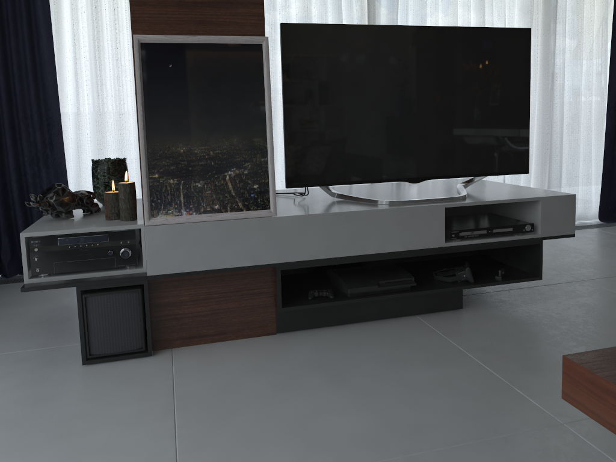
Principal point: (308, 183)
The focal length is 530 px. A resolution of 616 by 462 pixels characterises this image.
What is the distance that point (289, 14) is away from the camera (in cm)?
358

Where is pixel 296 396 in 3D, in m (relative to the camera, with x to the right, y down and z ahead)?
(-0.04, 0.68, 1.70)

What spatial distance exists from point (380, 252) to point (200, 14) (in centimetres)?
119

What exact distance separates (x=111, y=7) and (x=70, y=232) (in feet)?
6.19

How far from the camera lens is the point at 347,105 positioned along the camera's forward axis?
7.70ft

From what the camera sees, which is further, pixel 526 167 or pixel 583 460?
pixel 526 167

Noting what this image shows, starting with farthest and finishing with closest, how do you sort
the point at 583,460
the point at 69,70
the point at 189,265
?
the point at 69,70, the point at 189,265, the point at 583,460

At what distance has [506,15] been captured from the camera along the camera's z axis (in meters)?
4.00

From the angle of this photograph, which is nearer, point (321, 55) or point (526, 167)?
point (321, 55)

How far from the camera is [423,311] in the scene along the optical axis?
237 centimetres

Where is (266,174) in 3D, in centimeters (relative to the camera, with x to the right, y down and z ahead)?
(-16, -3, 209)

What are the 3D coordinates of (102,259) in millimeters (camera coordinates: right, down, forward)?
(-773, 286, 1999)

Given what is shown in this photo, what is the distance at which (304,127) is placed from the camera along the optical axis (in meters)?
2.30

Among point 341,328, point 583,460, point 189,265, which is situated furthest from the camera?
point 341,328

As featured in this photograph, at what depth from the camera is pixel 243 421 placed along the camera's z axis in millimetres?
1561

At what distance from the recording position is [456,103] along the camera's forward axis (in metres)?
2.48

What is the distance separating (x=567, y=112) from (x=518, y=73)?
2.01 meters

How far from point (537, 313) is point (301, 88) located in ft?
4.72

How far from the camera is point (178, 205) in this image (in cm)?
201

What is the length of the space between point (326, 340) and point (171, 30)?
1.34 m

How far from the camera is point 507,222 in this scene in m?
2.47

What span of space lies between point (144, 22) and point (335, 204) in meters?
1.09

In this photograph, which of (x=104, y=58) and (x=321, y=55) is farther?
(x=104, y=58)
